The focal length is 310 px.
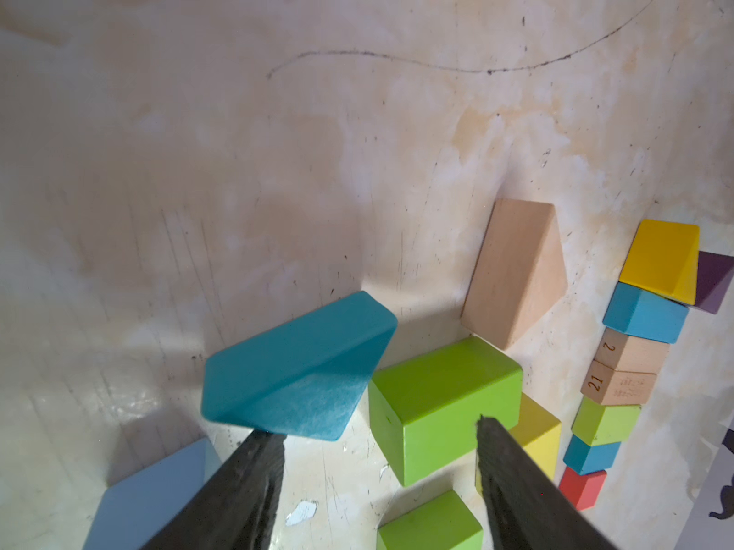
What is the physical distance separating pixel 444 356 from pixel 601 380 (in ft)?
0.49

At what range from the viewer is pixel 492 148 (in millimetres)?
131

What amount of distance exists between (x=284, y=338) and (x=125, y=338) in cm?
4.4

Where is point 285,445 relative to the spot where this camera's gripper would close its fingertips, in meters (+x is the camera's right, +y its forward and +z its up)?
(-0.035, 0.029, -0.017)

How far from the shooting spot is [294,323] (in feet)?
0.36

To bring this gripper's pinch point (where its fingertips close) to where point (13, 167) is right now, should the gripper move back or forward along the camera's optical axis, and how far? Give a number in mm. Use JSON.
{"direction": "back", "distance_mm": 25}

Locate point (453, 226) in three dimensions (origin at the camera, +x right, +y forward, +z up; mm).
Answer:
(38, 133, 20)

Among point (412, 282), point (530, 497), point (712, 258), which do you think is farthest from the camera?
point (712, 258)

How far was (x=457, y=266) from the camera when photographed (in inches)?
5.52

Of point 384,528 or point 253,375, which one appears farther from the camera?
point 384,528

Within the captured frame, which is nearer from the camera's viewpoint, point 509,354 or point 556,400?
point 509,354

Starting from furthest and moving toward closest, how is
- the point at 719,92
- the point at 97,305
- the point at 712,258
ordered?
1. the point at 712,258
2. the point at 719,92
3. the point at 97,305

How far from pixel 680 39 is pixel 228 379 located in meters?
0.28

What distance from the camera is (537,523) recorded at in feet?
0.21

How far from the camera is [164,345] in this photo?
0.10 metres

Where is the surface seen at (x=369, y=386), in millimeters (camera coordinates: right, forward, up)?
(1, 134, -44)

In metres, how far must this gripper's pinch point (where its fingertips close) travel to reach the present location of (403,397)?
0.03

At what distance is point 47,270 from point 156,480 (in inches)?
2.56

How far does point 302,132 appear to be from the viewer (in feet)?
0.32

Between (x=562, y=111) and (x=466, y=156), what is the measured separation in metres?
0.06

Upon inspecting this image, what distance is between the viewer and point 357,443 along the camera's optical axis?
0.465ft

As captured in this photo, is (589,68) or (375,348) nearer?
(375,348)

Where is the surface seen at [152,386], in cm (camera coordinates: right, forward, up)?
(-6.7, 9.8, -3.2)

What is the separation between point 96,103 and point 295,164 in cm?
4.9

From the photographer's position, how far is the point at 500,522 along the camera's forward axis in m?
0.08

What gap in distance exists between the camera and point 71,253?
81 millimetres

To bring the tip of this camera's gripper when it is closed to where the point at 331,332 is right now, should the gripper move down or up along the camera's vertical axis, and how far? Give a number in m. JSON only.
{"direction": "up", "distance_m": 0.029}
